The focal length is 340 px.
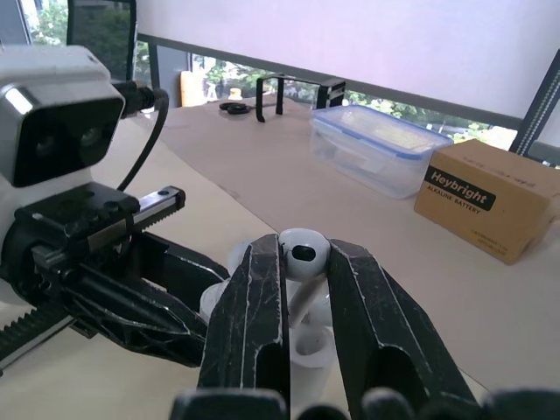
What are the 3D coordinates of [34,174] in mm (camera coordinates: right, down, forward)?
(-88, -13, 121)

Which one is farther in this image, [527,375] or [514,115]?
[514,115]

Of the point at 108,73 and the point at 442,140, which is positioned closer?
the point at 108,73

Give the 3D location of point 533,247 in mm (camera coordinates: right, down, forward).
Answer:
(300, 43, 404)

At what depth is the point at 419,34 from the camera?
2.336 ft

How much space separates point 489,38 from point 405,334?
2.537 ft

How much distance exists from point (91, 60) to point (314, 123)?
41.9 cm

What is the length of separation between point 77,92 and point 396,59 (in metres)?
0.778

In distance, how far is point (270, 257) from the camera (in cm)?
8.4

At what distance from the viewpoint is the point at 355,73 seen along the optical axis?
2.703ft

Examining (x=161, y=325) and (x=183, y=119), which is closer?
(x=161, y=325)

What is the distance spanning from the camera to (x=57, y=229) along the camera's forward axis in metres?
0.124

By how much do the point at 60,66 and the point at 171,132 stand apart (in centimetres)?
52.2

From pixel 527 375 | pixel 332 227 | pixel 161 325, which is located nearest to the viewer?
pixel 161 325

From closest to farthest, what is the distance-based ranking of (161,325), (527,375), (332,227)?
(161,325) → (527,375) → (332,227)

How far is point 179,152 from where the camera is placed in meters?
0.542

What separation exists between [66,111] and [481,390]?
11.98 inches

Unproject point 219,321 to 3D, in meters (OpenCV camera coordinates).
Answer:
(-0.011, 0.020, 0.062)

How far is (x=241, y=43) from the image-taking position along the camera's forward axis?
0.971 meters

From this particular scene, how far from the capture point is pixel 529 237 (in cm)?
34.7

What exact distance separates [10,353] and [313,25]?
2.944 ft

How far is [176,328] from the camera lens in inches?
4.39

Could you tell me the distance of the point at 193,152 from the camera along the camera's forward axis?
1.795 ft
